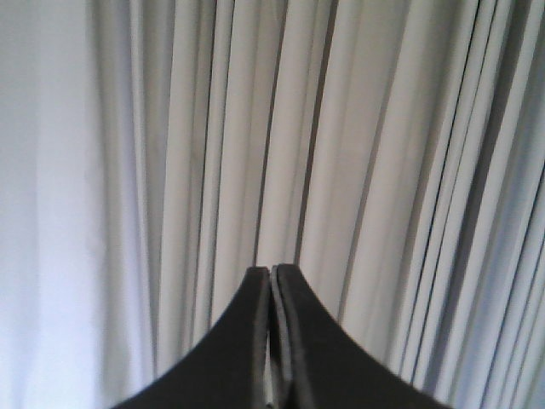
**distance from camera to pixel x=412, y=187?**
40.8 in

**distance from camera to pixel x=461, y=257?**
42.6 in

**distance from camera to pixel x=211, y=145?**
39.7 in

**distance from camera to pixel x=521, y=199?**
39.8 in

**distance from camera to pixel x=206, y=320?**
44.3 in

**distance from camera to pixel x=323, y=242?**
44.0 in

